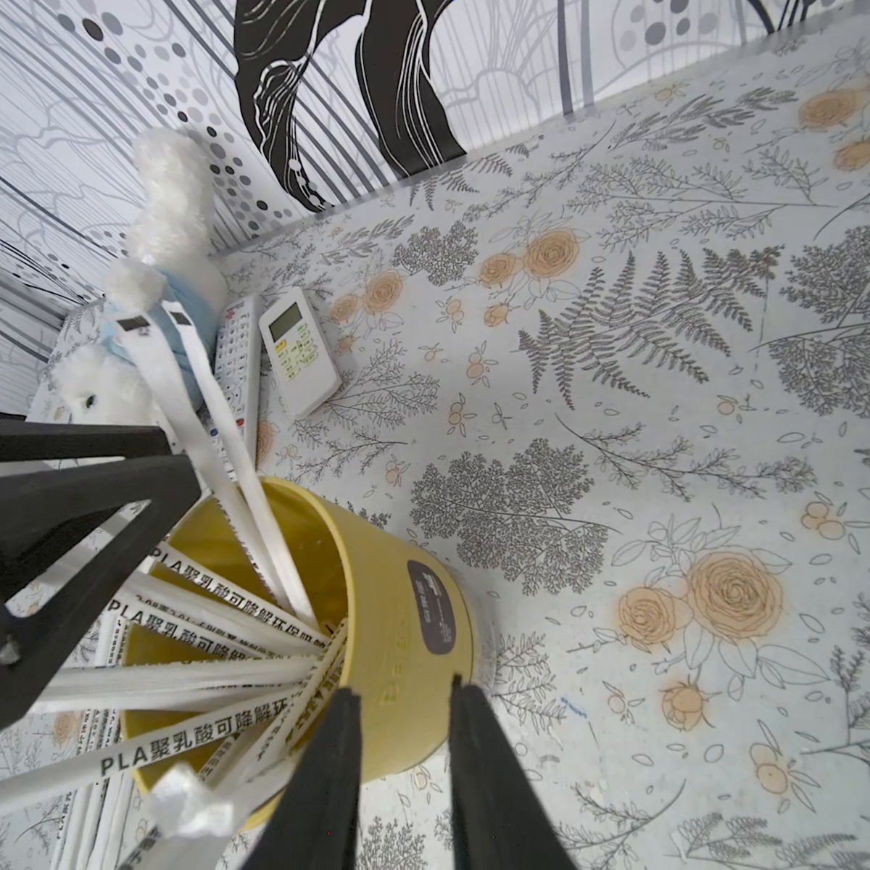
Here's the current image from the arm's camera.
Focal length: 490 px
**Question:** Tell me whether the yellow cup is left or right of the end effector. Tell me briefly.
**Answer:** Should be left.

**Question:** Tell me the distance between the camera and the yellow cup. Tell me briefly.
**Answer:** About 17.0 cm from the camera.

